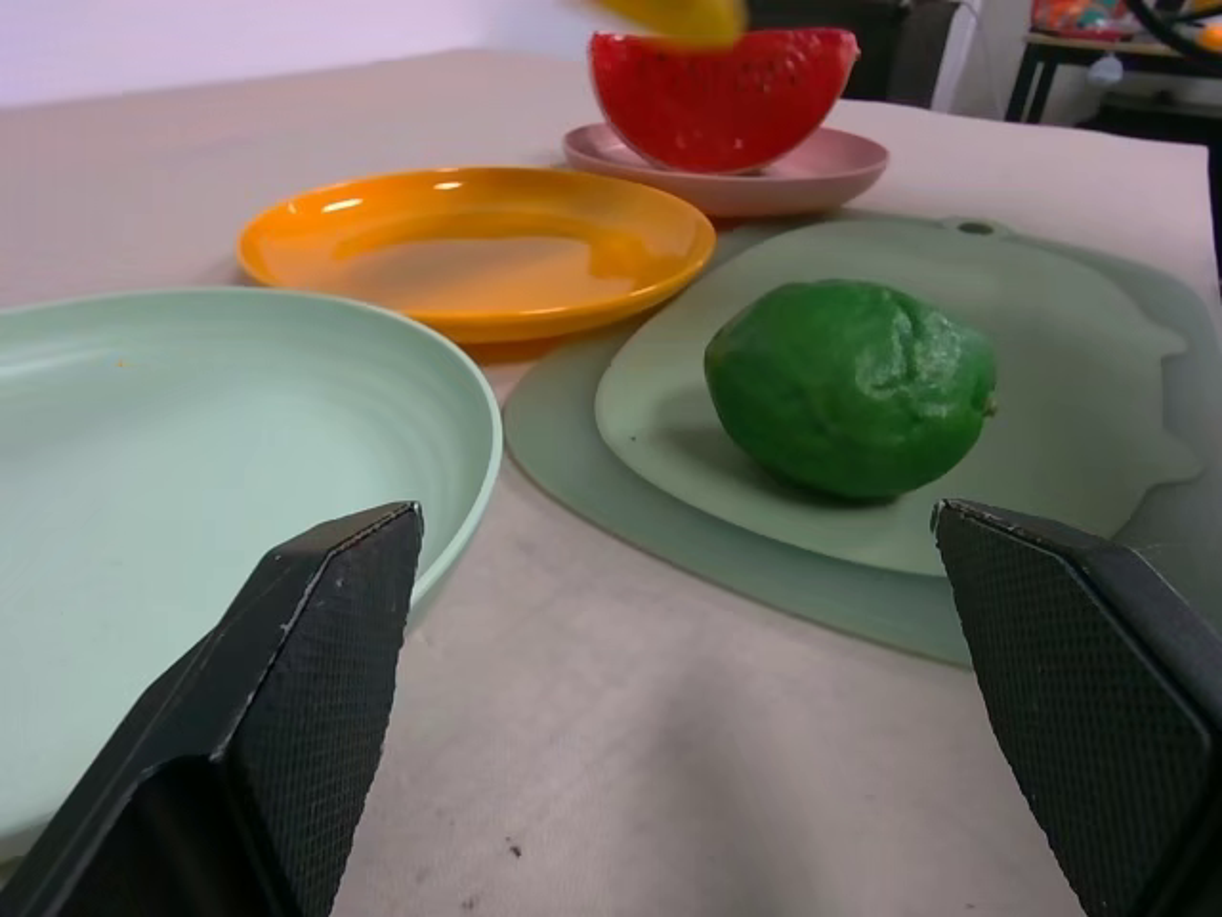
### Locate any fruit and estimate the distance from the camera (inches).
<854, 388>, 6 inches

